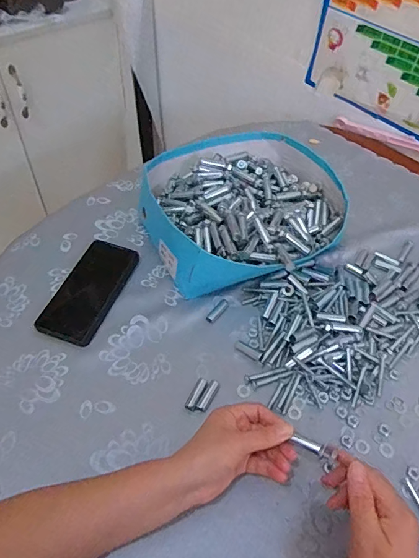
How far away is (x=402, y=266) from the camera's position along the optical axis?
2.060 ft

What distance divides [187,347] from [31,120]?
0.98 m

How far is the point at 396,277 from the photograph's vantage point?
0.62 metres

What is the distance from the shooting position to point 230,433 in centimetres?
38.8

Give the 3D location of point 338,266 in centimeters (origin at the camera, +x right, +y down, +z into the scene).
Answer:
(19.5, -1.8, 61.9)

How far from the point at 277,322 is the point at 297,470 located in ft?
0.59

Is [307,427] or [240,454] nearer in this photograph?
[240,454]

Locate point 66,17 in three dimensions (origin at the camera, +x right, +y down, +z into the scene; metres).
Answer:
(-0.377, -0.690, 1.071)

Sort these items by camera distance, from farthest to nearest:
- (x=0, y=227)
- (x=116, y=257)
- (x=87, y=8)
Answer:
(x=0, y=227), (x=87, y=8), (x=116, y=257)

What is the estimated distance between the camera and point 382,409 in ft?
1.60

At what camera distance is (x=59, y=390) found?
0.48 m

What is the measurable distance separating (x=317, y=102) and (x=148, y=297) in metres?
0.64

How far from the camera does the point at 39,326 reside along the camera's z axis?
1.736 ft

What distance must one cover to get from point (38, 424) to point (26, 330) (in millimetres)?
129

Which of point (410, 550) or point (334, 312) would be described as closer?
point (410, 550)

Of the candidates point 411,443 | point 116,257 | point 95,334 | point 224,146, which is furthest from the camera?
point 224,146

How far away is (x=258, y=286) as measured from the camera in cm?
58.5

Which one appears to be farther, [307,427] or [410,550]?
[307,427]

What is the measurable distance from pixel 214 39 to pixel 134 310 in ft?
2.83

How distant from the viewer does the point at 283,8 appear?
0.89m

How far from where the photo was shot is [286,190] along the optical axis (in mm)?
649

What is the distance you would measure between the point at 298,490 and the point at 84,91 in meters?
1.20

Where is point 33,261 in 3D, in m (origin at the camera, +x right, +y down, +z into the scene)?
(-0.259, -0.026, 0.599)
